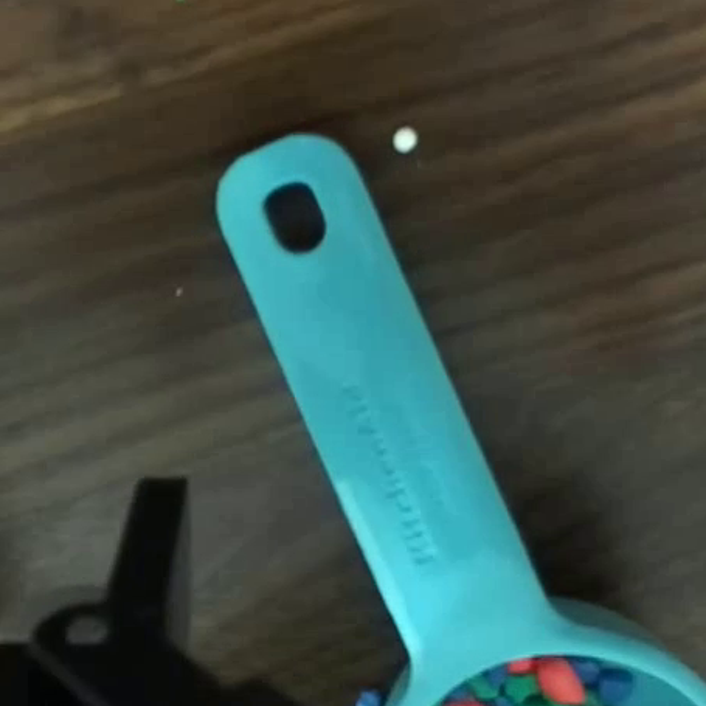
the teal handle at (334,298) grasp width	0.9 inches
the teal handle at (334,298) depth value	6.5 inches
the teal handle at (334,298) end-to-end length	3.1 inches
